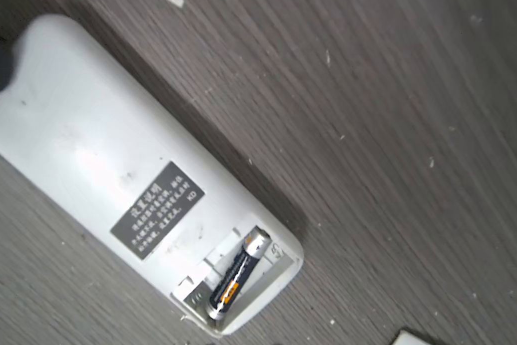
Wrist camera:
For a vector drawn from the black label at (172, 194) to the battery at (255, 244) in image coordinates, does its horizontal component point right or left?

right

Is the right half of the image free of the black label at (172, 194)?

yes

